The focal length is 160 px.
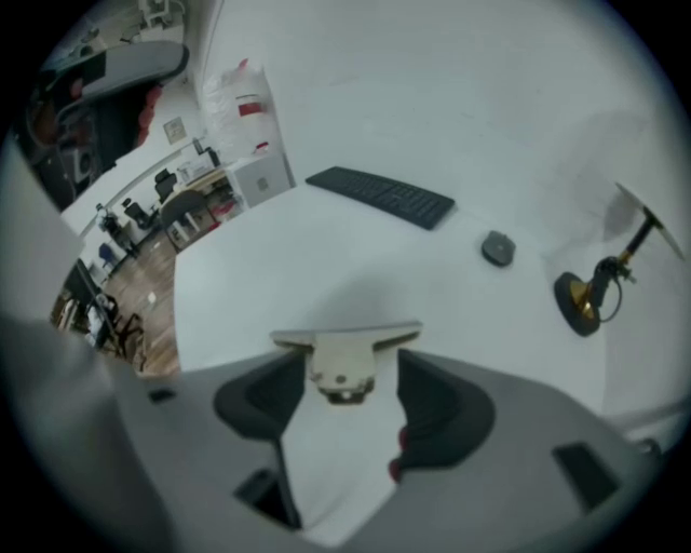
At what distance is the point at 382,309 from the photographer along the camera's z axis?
0.202m

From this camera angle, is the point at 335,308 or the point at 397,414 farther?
the point at 335,308

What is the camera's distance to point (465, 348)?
15.5 centimetres

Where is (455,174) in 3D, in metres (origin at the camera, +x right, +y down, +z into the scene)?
(0.233, -0.211, 0.299)

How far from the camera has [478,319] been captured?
6.91 inches

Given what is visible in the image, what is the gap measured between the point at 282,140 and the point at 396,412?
1065mm

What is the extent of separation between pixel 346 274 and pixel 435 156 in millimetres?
341

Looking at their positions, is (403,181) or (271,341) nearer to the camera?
(271,341)

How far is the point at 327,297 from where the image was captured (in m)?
0.220

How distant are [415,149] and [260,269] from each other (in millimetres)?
434

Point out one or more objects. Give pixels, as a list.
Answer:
- metal clip (344, 354)

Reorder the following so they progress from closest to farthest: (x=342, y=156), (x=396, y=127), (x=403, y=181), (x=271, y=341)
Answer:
(x=271, y=341) < (x=396, y=127) < (x=403, y=181) < (x=342, y=156)

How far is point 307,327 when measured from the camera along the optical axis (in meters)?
0.192

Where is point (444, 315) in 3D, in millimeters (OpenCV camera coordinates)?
(118, 61, 186)

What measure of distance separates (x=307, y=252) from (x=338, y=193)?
0.800 ft

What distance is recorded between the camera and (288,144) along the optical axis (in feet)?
2.197

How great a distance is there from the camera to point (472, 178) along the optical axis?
0.908 ft

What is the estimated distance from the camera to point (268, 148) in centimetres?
71.1
